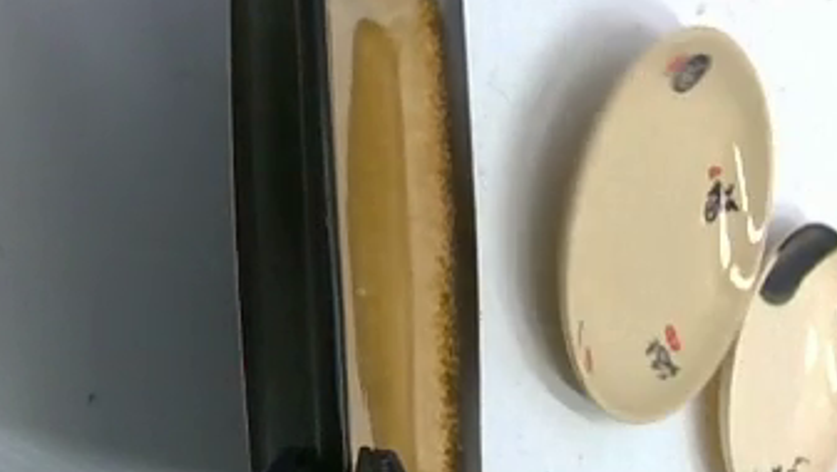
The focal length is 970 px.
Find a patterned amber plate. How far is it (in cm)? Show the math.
Pixel: (669, 212)
Opposite edges: (632, 421), (701, 27)
Size in pixels = sqrt((701 - 632)**2 + (421 - 27)**2) = 400 px
Actual size ~ 15.5 cm
Depth = focal length * actual size / size in pixels = 970 * 15.5 / 400 = 37.6 cm
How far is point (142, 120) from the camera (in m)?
0.231
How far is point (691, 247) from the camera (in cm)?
40.6
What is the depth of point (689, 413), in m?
0.430
